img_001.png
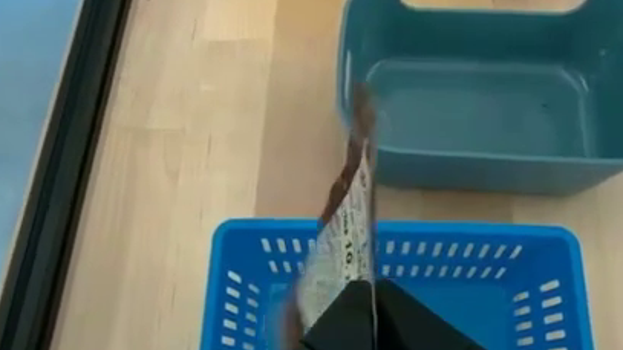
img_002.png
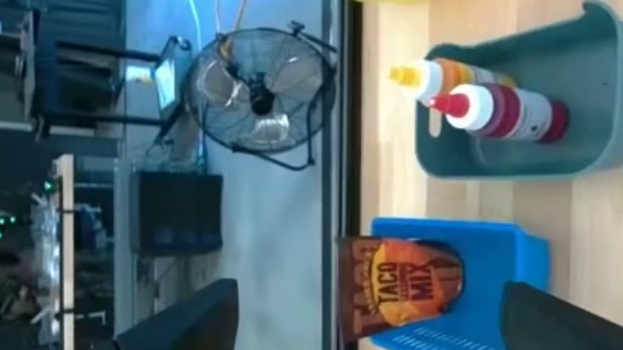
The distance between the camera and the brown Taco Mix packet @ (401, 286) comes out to 39.3 centimeters.
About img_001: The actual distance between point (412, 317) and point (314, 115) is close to 22.6 centimeters.
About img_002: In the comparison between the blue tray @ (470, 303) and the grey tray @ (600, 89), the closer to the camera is the grey tray.
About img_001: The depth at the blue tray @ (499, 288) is 24.6 centimeters.
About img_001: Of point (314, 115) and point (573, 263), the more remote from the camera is point (314, 115).
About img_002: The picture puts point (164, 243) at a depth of 278.3 centimeters.
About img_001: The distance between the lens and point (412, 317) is 8.4 centimeters.
